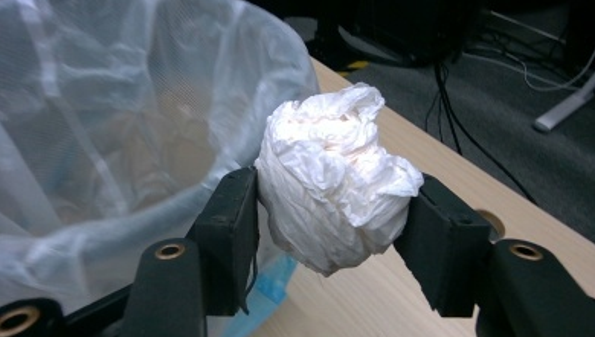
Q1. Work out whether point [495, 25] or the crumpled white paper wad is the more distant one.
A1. Point [495, 25]

